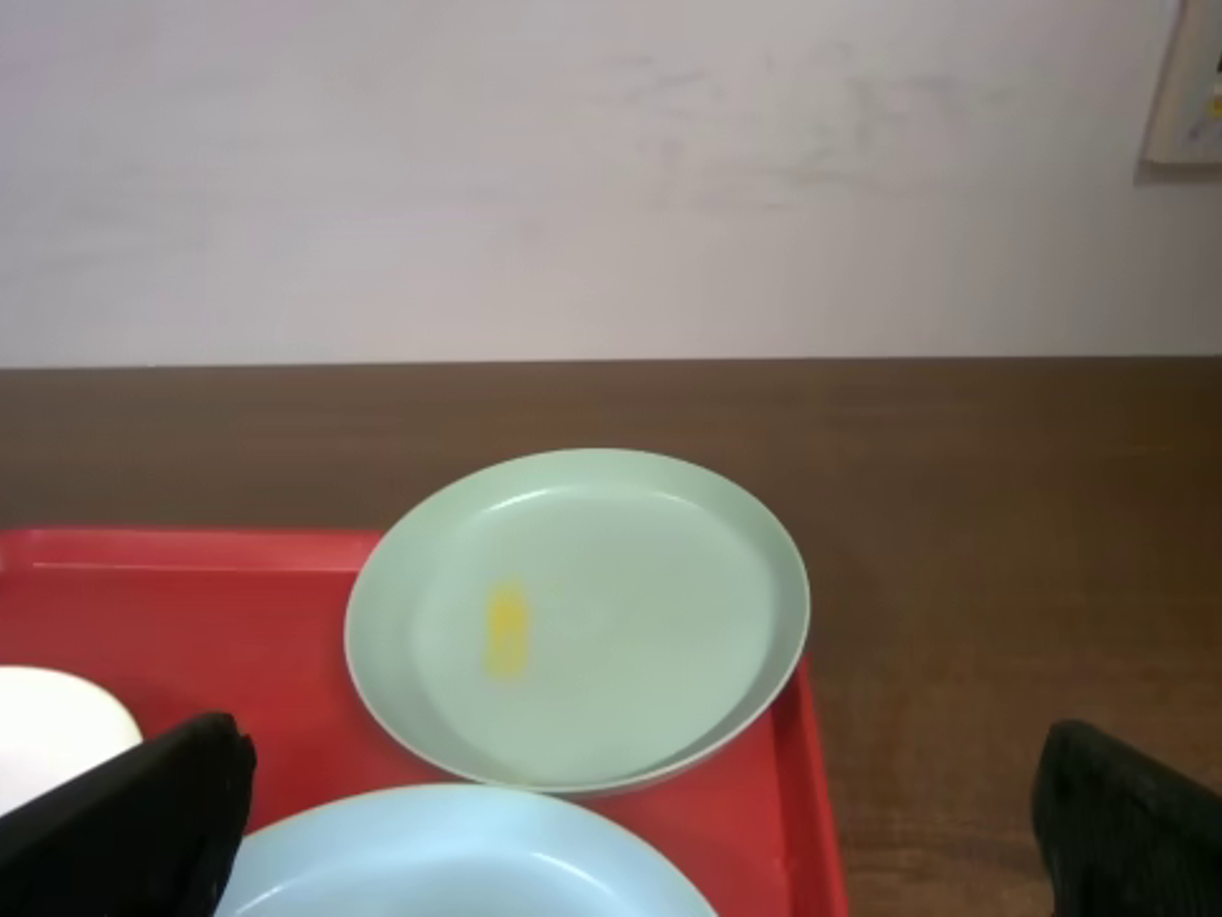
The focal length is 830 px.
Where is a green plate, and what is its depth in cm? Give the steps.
Location: (579, 622)
Edge pixels: (347, 621), (805, 621)
Size in pixels = 805 - 347 = 458 px
Actual size ≈ 18.3 cm
Distance = focal length × actual size / size in pixels = 830 × 18.3 / 458 = 33.2 cm
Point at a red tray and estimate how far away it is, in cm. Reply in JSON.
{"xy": [189, 615], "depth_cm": 37.3}
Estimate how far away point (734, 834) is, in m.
0.269
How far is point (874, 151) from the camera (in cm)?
54.7
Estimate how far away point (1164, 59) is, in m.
0.513
